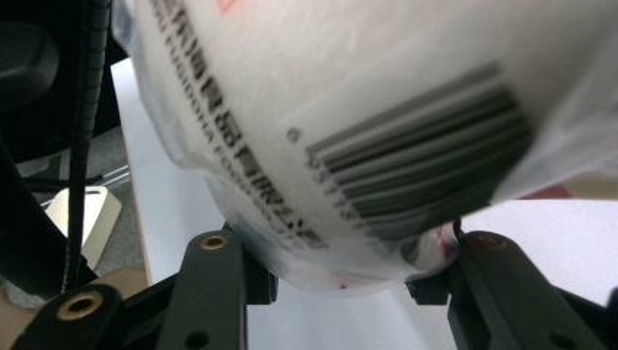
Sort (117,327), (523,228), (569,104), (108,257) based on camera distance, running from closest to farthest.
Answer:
(569,104), (117,327), (523,228), (108,257)

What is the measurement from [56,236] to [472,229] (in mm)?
339

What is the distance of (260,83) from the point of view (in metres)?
0.046

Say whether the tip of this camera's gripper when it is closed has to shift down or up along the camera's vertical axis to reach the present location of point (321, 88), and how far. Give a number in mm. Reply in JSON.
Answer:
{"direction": "up", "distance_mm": 18}

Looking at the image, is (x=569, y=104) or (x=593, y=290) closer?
(x=569, y=104)

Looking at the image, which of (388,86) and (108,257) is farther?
(108,257)

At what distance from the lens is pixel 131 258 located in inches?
38.01

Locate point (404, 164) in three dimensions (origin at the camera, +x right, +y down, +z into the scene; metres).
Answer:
(0.013, -0.001, 0.043)

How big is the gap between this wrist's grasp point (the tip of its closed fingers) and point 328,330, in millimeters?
79

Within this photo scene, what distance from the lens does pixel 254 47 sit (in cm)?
4.5

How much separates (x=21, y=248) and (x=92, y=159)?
3.771 ft

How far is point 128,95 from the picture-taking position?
298 mm

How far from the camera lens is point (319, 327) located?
0.502ft

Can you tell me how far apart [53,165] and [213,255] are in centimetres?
153.2

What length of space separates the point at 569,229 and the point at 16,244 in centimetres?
38.5

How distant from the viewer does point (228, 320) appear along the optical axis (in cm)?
5.2

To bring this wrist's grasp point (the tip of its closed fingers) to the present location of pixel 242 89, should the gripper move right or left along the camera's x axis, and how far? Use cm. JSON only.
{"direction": "left", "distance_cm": 1.9}

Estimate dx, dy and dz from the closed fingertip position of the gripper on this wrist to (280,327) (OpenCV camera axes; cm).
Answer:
(-2.3, 6.9, 4.4)

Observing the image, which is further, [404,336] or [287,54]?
[404,336]

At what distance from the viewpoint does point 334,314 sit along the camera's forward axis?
0.155 meters

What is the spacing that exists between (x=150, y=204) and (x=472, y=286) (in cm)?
21.0

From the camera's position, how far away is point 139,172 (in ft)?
0.779

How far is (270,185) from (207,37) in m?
0.025

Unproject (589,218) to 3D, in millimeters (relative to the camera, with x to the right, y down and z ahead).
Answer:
(143, 22, 160)

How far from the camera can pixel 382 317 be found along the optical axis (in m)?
0.150

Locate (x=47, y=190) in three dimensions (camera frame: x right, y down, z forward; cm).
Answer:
(-90.2, 5.4, 108.6)

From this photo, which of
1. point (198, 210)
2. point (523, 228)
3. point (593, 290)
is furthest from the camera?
point (198, 210)
